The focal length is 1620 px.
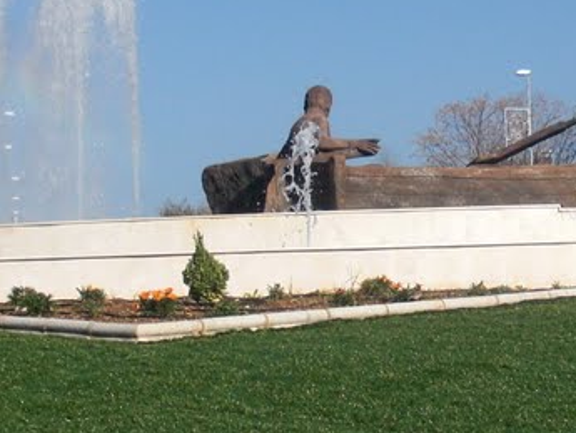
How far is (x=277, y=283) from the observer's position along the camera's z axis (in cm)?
1725

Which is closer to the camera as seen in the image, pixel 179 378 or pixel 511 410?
pixel 511 410

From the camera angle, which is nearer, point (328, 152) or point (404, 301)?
point (404, 301)

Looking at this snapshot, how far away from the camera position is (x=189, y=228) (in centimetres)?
2105

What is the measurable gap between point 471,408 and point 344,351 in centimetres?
282

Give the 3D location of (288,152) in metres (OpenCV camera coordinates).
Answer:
(0.00, -0.92, 23.37)

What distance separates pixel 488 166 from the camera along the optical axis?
24.4 m

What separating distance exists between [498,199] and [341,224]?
2820 mm

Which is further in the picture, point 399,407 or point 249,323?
point 249,323

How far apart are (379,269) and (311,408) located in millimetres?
7827

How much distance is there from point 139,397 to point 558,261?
819 cm

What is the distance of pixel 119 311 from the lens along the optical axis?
617 inches

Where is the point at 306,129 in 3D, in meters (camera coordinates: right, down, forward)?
(0.27, -1.25, 23.22)

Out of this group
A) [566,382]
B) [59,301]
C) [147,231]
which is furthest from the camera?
[147,231]

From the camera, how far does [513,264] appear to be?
692 inches

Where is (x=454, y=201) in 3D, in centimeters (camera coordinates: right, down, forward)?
(239, -21, 2303)

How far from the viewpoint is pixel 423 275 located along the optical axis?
17.6 metres

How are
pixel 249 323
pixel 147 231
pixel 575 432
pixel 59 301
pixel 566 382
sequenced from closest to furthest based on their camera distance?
pixel 575 432
pixel 566 382
pixel 249 323
pixel 59 301
pixel 147 231

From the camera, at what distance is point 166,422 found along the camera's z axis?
30.9 feet

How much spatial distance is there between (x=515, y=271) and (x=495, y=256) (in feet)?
0.91

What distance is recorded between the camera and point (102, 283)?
57.2 ft

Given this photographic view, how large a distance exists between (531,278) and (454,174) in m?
5.63

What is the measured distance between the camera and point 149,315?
15.1 m
